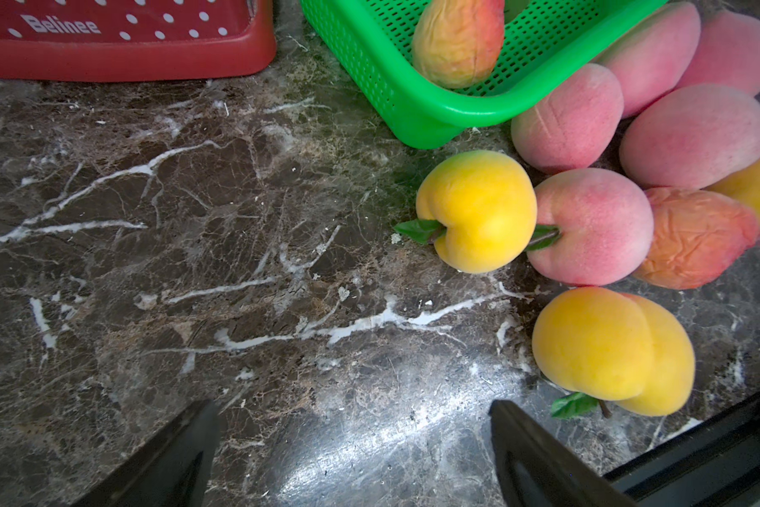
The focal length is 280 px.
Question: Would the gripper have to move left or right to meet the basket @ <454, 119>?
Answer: right

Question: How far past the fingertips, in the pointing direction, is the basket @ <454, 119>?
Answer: 0.116 m

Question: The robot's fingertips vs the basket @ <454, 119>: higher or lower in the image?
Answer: lower

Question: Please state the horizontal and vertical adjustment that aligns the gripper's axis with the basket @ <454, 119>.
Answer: right by 0.059 m / up by 0.078 m

